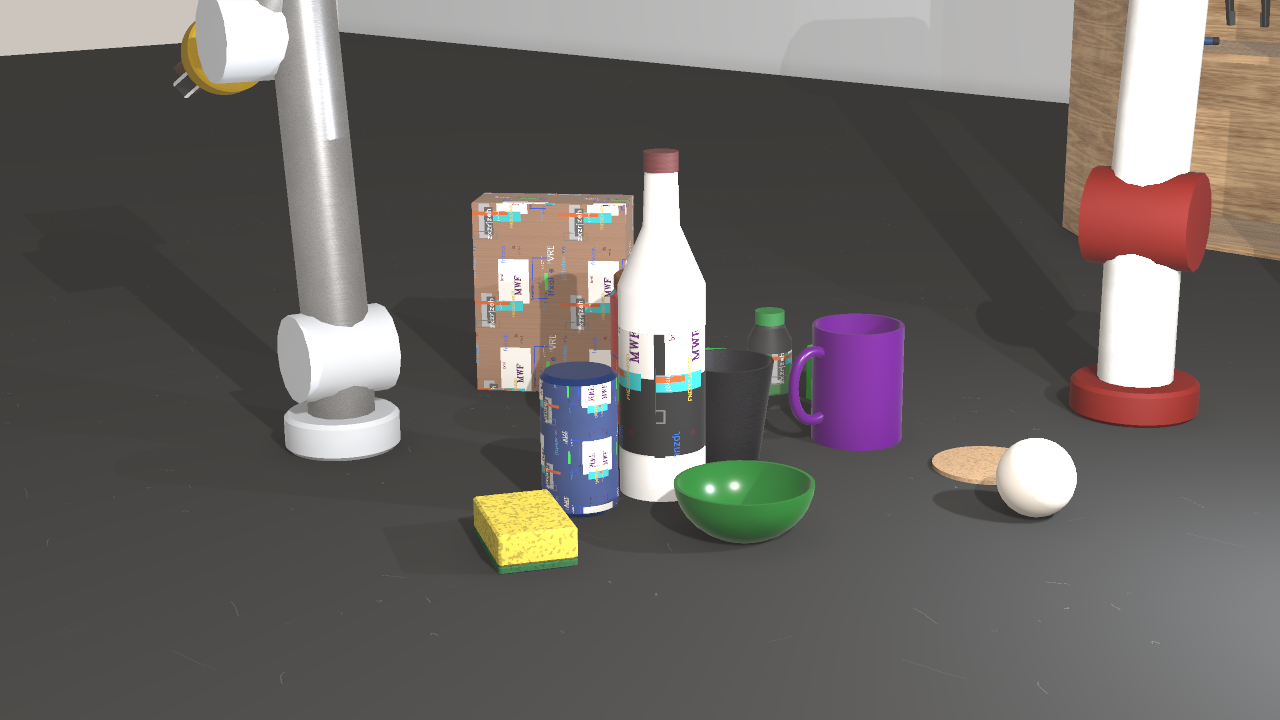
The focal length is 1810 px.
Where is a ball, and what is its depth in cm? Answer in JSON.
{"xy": [1036, 477], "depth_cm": 149.2}
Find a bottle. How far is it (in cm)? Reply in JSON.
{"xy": [660, 344], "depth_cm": 153.7}
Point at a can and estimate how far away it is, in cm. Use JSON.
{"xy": [580, 437], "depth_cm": 151.4}
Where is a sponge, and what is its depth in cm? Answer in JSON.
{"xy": [525, 531], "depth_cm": 141.2}
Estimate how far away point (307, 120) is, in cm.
165.5
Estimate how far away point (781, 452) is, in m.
1.71
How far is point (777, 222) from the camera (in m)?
2.85
